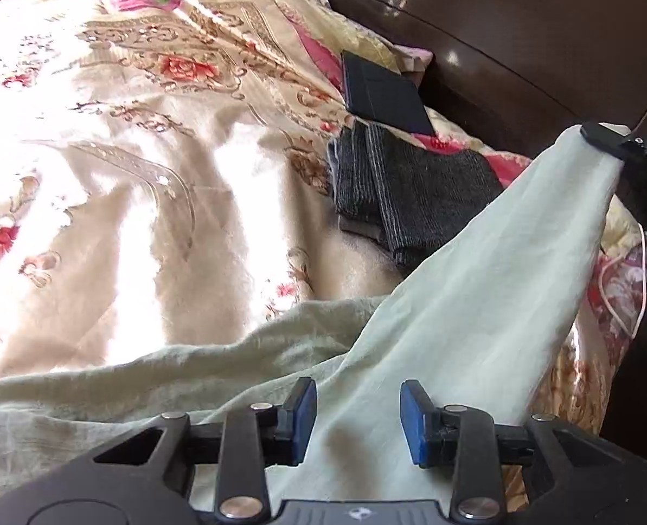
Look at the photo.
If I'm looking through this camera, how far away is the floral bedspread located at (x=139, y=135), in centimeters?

38.9 cm

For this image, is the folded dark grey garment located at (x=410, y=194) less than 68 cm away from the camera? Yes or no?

yes

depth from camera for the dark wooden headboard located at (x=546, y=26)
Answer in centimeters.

61.0 cm

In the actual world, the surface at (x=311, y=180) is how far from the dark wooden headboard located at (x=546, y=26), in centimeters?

62.3 cm

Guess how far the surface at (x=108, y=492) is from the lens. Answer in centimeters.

5.6 cm

